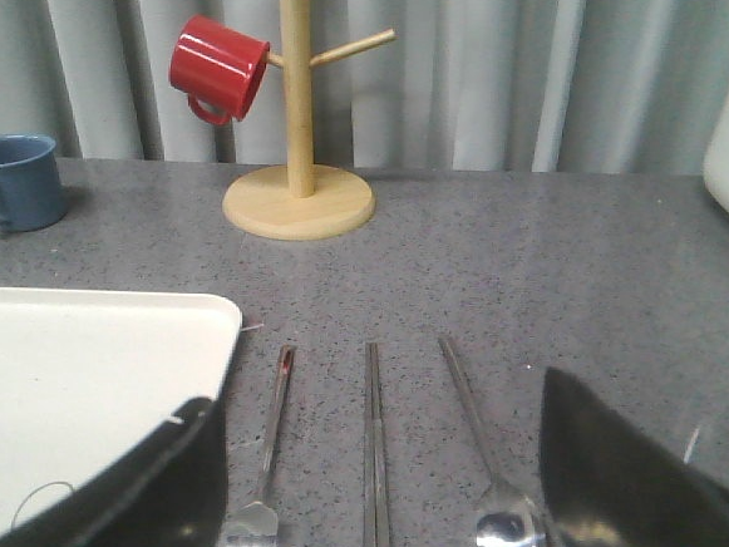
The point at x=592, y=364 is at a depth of 42.4 centimeters.
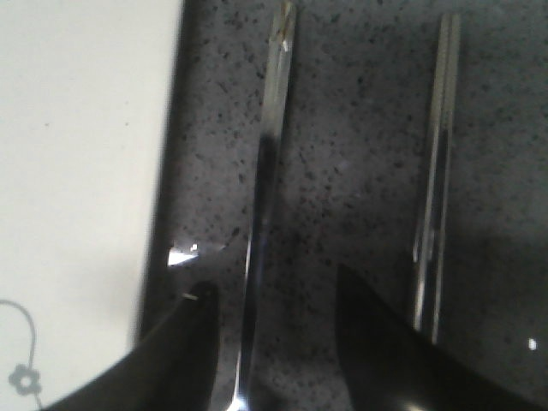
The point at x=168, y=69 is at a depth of 14.7 centimeters.
